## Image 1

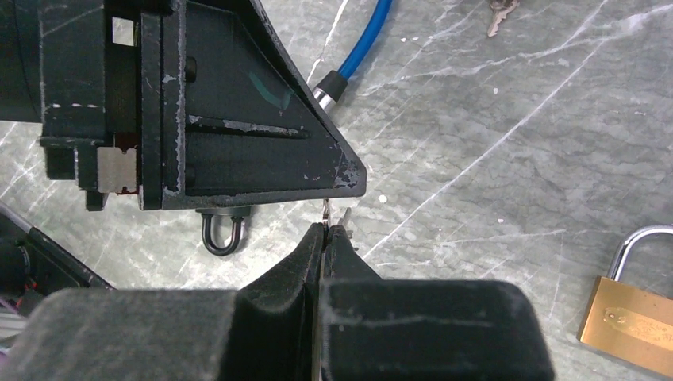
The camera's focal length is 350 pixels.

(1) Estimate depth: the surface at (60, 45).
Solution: 6.9 centimetres
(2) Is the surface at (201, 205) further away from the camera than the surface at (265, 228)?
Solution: no
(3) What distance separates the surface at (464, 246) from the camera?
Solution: 28.5 centimetres
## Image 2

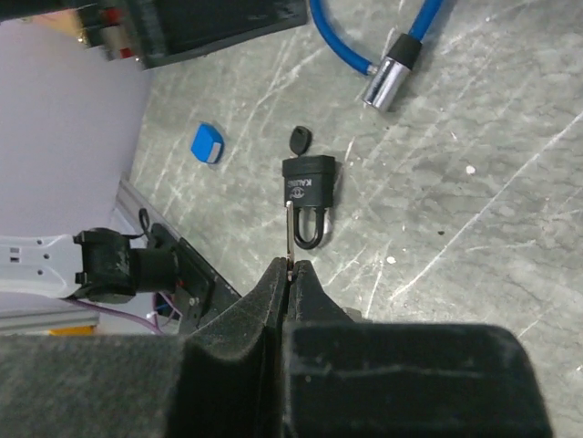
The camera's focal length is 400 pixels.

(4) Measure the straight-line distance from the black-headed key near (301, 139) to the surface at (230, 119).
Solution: 15.4 centimetres
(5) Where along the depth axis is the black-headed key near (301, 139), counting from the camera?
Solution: 40.9 centimetres
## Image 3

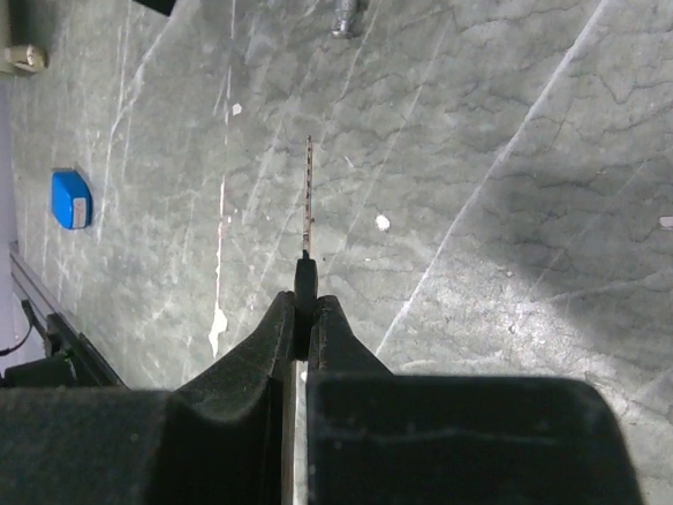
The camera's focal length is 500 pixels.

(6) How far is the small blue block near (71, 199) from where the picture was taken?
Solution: 42.5 centimetres
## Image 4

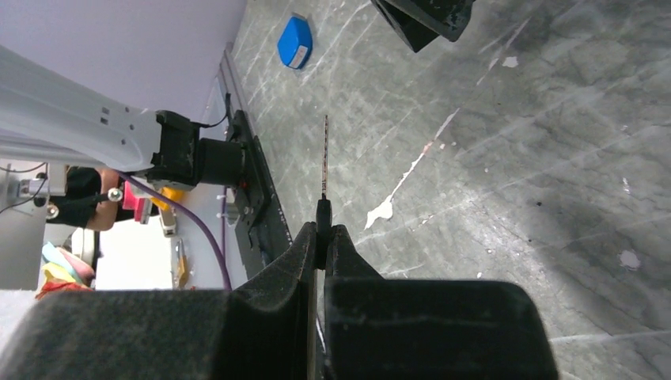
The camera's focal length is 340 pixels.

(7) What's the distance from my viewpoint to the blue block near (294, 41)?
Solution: 37.2 centimetres
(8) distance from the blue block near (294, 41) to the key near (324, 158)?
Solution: 14.3 centimetres
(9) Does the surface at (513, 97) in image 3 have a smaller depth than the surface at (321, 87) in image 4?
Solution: yes
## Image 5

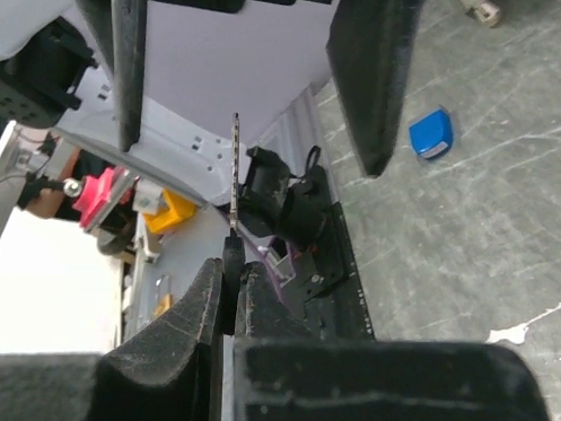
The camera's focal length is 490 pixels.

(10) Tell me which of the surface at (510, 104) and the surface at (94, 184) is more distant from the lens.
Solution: the surface at (94, 184)
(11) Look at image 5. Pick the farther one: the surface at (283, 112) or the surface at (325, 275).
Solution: the surface at (283, 112)
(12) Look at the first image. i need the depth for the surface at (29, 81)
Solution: 8.2 centimetres
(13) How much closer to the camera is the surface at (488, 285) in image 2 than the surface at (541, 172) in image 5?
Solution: 17.3 centimetres
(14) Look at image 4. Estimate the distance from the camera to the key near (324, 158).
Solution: 32.6 centimetres
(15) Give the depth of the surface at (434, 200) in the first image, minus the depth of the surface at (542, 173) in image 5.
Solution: -14.5 centimetres
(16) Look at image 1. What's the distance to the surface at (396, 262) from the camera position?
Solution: 29.9 centimetres
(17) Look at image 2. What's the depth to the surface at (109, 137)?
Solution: 74.3 centimetres
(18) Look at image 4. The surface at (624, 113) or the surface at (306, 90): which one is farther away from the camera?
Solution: the surface at (306, 90)
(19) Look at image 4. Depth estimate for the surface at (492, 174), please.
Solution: 19.0 centimetres
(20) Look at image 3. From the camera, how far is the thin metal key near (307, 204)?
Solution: 22.2 centimetres
